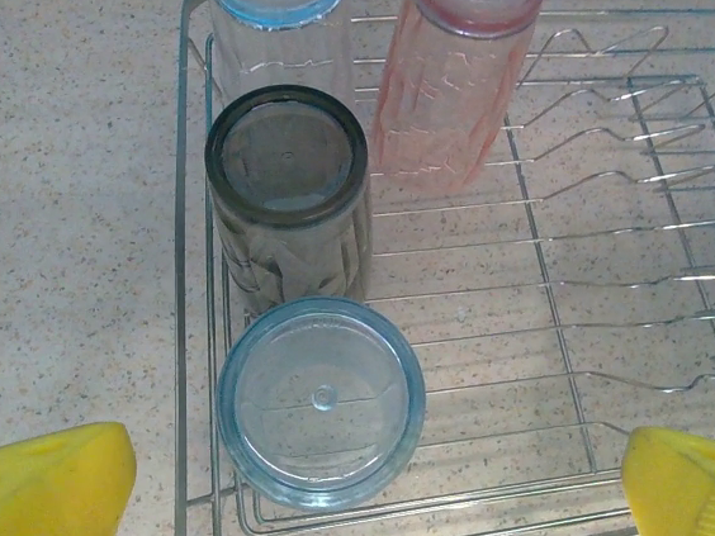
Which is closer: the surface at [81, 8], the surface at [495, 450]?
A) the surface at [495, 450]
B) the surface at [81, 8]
A
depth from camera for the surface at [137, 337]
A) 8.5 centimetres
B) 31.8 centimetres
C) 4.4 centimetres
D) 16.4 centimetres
B
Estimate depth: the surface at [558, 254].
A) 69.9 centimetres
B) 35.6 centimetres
B
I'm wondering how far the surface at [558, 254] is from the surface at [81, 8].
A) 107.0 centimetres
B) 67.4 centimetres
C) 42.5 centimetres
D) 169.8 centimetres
C
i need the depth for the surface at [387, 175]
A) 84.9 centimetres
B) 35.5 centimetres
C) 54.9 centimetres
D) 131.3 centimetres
B
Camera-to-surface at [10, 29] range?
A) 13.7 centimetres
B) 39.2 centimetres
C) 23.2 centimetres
B
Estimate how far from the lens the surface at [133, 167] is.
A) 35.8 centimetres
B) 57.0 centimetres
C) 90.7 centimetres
A
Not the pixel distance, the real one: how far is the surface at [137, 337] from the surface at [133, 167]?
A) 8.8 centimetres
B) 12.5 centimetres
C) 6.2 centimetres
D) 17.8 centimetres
B
